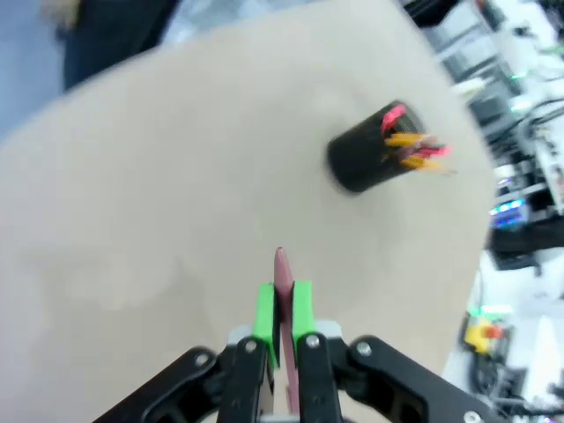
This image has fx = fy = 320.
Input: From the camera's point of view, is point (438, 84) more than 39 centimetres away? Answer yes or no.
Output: Yes.
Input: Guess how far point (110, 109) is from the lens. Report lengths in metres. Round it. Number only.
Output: 0.27
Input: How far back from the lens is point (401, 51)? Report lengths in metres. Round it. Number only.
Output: 0.60
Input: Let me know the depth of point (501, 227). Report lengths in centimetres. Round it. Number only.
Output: 257
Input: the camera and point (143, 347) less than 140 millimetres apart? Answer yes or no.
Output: No.
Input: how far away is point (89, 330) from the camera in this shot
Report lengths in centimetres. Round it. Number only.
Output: 22
